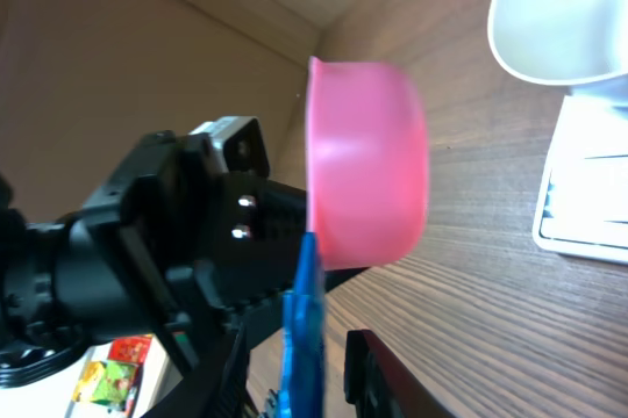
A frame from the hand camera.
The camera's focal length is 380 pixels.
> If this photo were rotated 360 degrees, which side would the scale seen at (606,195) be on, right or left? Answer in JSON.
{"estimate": "right"}
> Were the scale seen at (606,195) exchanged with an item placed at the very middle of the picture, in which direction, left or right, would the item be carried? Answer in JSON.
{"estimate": "right"}
